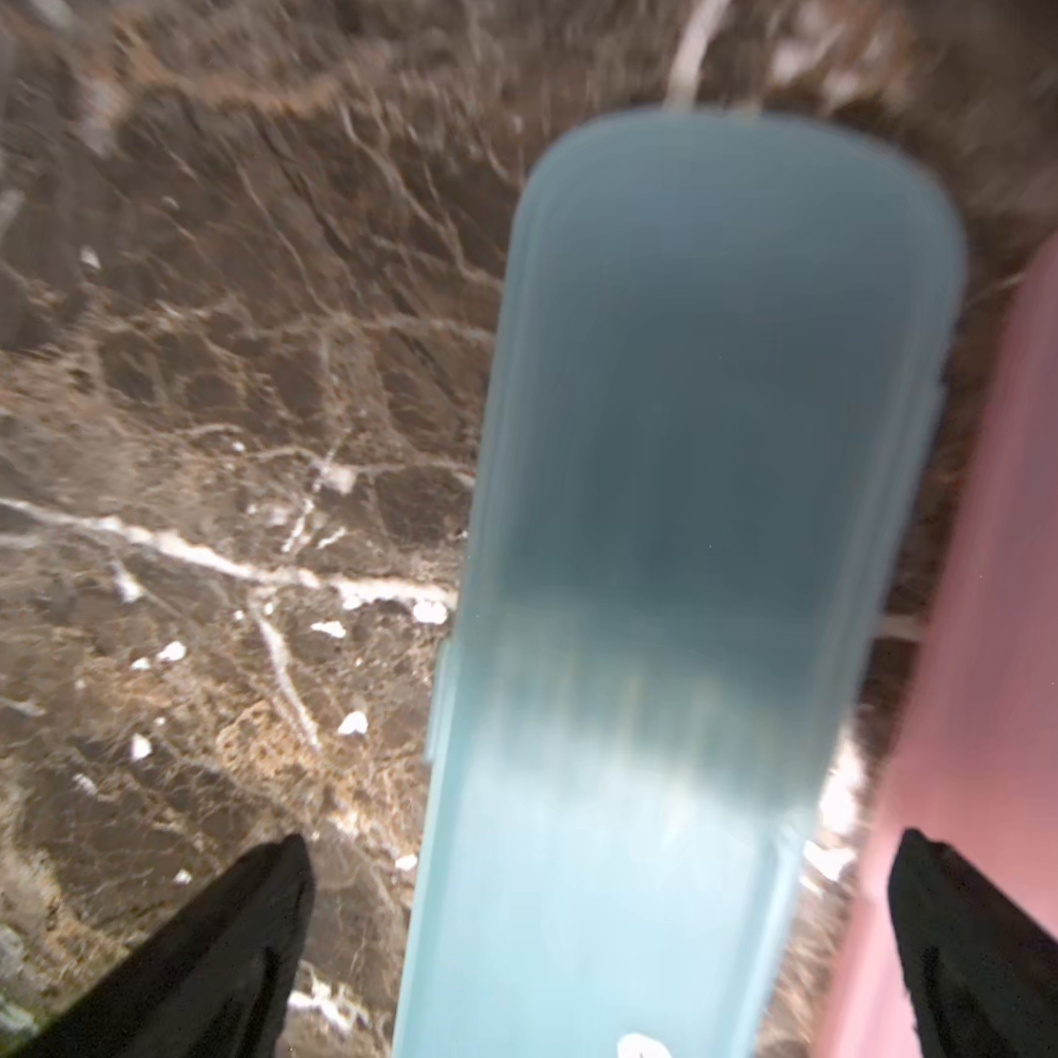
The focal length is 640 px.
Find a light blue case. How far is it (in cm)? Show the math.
Pixel: (736, 270)
Opposite edges: (466, 566), (870, 635)
Size in the image = sqrt((870 - 466)**2 + (635 - 566)**2) = 410 px
Real size ~ 8.5 cm
Depth = focal length * real size / size in the image = 640 * 8.5 / 410 = 13.3 cm
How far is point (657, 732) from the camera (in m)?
0.138
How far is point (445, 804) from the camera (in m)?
0.155
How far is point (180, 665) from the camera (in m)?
0.169
